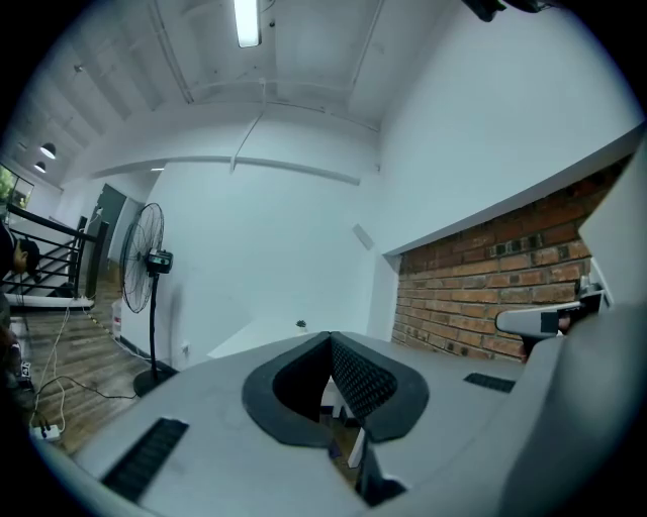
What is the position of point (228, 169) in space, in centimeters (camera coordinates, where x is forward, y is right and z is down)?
(120.1, -93.1, -86.6)

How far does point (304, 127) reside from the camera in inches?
52.95

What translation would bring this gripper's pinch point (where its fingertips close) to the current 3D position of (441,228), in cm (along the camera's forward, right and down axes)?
(46.4, 50.0, -18.7)

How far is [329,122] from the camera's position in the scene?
1.410 m

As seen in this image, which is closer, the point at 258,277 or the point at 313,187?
the point at 258,277

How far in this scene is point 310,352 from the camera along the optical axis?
0.253ft

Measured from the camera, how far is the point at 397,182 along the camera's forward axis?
1.004m

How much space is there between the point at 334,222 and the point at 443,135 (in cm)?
95.9

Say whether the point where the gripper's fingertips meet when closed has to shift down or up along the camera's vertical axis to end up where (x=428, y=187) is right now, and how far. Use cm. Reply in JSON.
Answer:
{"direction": "up", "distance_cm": 43.3}

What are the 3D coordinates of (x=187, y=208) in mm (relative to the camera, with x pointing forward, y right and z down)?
(1072, -1258, -460)

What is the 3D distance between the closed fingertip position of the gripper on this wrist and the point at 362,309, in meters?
1.089

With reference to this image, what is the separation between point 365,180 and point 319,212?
494 mm

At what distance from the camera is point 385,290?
1057 mm

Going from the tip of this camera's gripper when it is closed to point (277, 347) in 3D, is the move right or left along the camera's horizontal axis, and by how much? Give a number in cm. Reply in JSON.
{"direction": "left", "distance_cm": 3.5}

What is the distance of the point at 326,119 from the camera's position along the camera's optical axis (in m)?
1.415

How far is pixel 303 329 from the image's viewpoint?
0.987 meters

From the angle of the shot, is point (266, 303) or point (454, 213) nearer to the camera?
point (454, 213)

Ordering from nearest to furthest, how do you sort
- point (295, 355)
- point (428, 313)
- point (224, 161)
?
1. point (295, 355)
2. point (428, 313)
3. point (224, 161)

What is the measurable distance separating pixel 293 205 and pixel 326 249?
0.469 metres

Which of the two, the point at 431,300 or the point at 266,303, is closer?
the point at 431,300

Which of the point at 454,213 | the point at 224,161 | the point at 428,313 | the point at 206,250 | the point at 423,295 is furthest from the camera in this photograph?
the point at 224,161

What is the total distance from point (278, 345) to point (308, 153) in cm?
160.4

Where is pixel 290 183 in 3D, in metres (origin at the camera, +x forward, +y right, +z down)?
(1.267, -0.316, -0.679)

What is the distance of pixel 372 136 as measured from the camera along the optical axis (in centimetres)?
147.1

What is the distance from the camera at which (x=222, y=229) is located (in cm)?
110.0

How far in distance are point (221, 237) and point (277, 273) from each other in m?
0.550

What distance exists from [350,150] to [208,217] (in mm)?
1486
